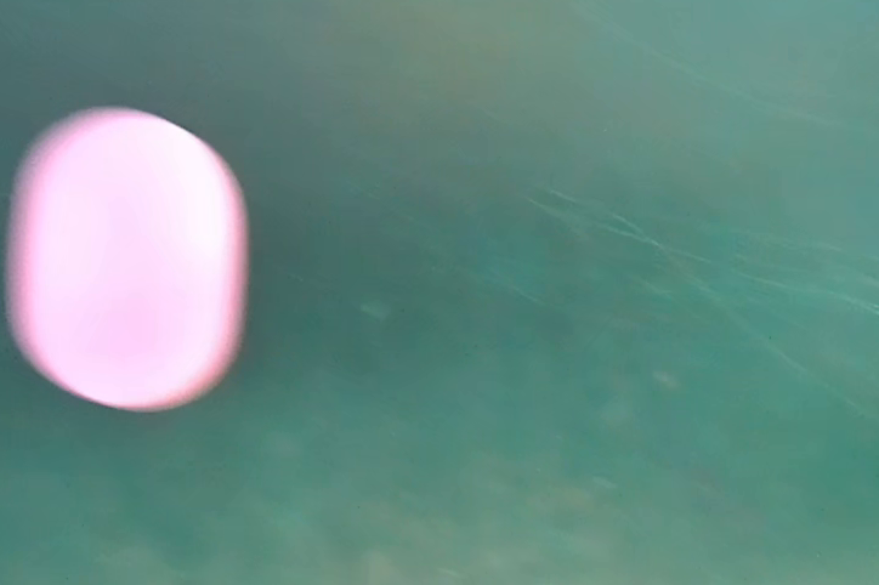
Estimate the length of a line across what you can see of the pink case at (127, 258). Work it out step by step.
Real size ≈ 6.0 cm
Edges: (119, 408), (136, 110)
Size in pixels = √((136 − 119)² + (408 − 110)²) = 298 px
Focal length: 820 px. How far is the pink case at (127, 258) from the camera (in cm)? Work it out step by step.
Distance = focal length × real size / size in pixels = 820 × 6.0 / 298 = 16.5 cm
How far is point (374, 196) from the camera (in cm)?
21.7
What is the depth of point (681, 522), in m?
0.24
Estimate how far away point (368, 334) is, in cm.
21.3
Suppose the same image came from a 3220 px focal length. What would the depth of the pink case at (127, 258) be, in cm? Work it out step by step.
Distance = focal length × real size / size in pixels = 3220 × 6.0 / 298 = 64.8 cm
